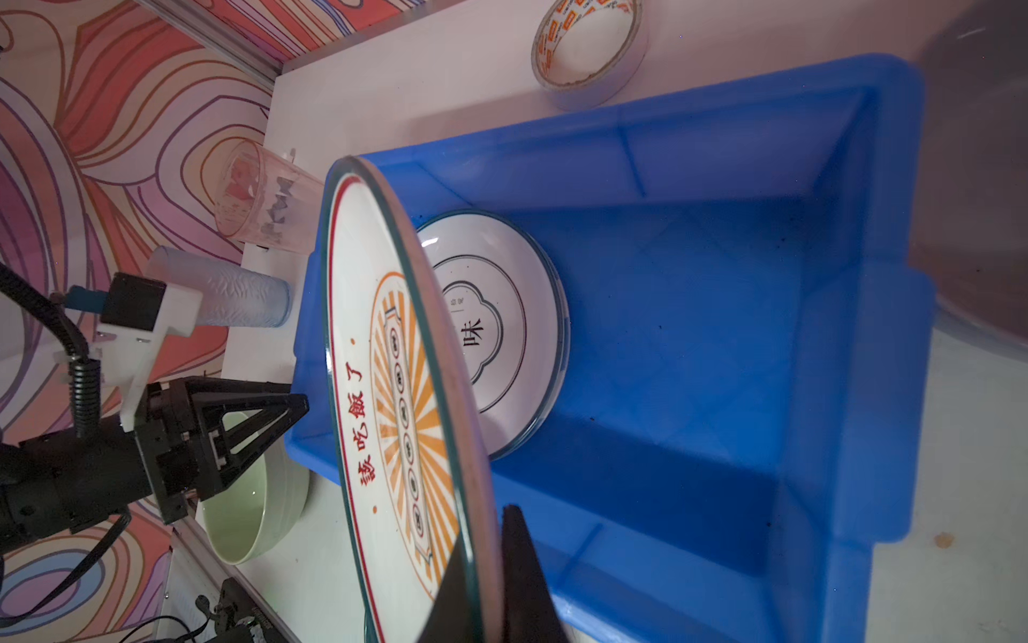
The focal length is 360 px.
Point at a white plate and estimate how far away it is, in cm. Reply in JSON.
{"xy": [498, 277], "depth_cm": 29.5}
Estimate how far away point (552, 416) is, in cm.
27.9
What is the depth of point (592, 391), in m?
0.27
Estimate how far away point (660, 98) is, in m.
0.17
